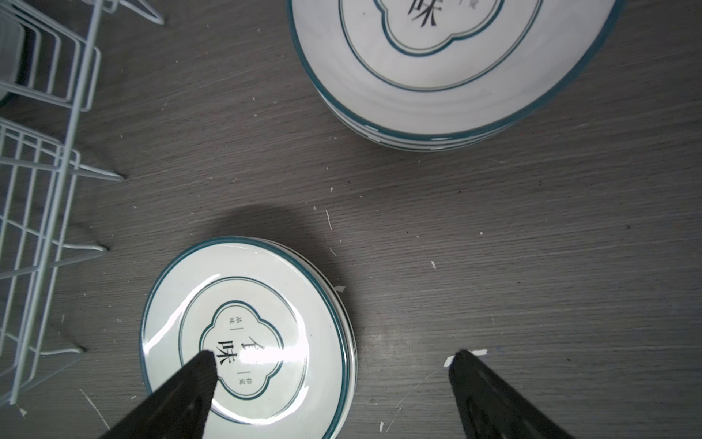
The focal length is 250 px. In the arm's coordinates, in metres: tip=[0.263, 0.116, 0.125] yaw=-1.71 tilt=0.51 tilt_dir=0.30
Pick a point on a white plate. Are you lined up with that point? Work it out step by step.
White plate: pixel (237, 300)
Spot straight below the gripper: (370, 286)
Error right in the image ≈ -0.101 m
Error up in the image ≈ -0.008 m
Image right, in the arm's axes = (cos(yaw), sin(yaw)) = (cos(-1.71), sin(-1.71)) = (-0.139, -0.990)
Image up, in the arm's axes = (-sin(yaw), cos(yaw)) = (0.990, -0.139)
Move = error right × image right + error up × image up = -0.101 × (-0.139, -0.990) + (-0.008) × (0.990, -0.139) = (0.006, 0.101) m
Goal = tip + move = (0.263, 0.116) + (0.006, 0.101) = (0.269, 0.217) m
Distance to move = √(0.006² + 0.101²) = 0.101 m
Lined up (within 0.02 m)? 0.101 ≥ 0.02, so no
